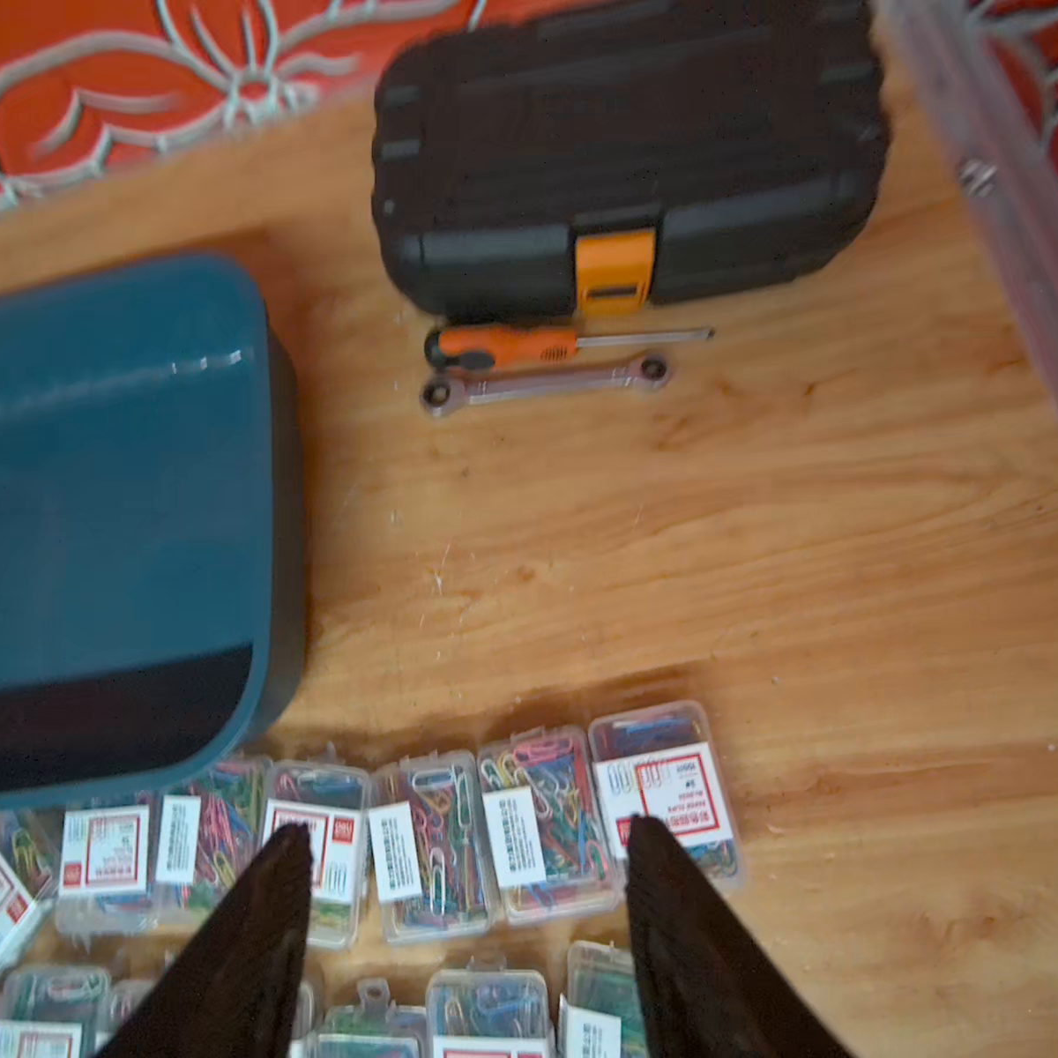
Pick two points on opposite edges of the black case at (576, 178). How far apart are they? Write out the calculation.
Physical size ≈ 23.9 cm
Edges: (373, 222), (885, 112)
Size in pixels = √((885 - 373)² + (222 - 112)²) = 524 px
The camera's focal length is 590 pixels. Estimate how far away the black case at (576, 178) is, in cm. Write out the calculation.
Distance from the camera = focal length · physical size / size in pixels = 590 · 23.9 / 524 = 26.9 cm
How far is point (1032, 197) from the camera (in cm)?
35.7
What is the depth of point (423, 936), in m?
0.26
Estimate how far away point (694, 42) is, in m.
0.29
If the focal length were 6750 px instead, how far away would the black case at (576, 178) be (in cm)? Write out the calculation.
Distance from the camera = focal length · physical size / size in pixels = 6750 · 23.9 / 524 = 307.9 cm
